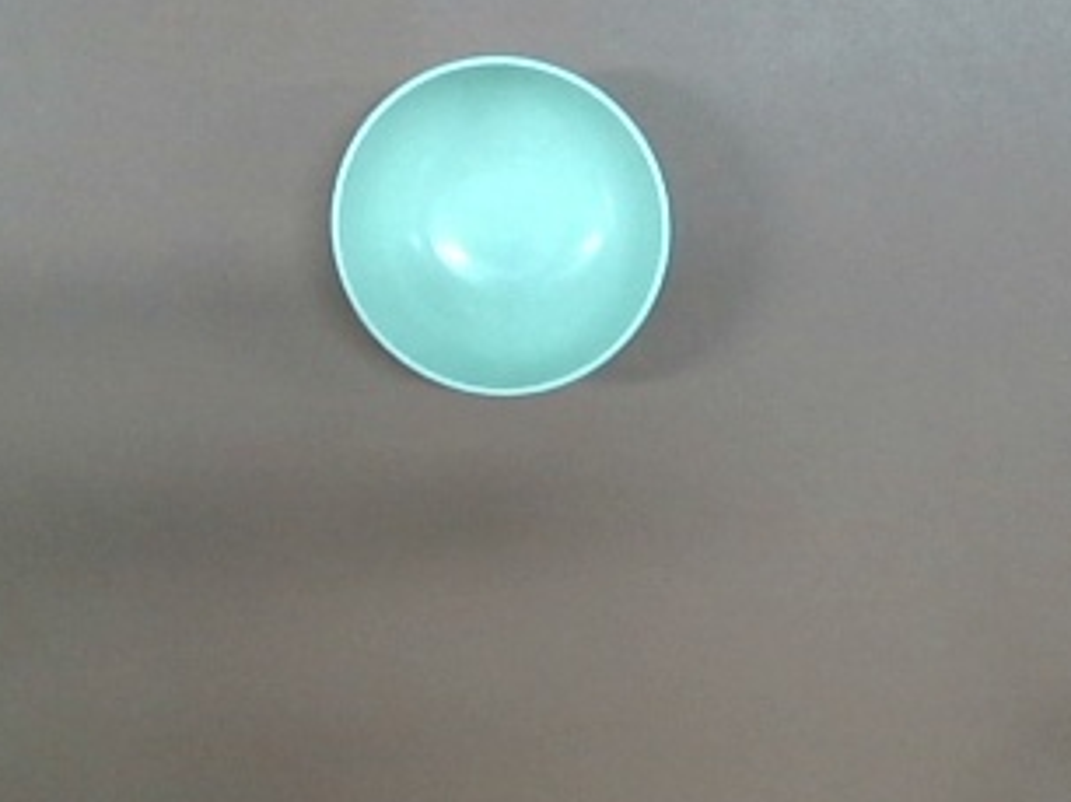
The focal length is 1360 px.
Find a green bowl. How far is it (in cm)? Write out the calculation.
Position in the image: (502, 208)
Edge pixels: (334, 225), (670, 225)
Size in pixels = 670 − 334 = 336 px
Real size ≈ 14.1 cm
Depth = focal length × real size / size in pixels = 1360 × 14.1 / 336 = 57.1 cm
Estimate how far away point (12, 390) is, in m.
0.61
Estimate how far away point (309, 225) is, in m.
0.60
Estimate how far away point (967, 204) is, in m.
0.59
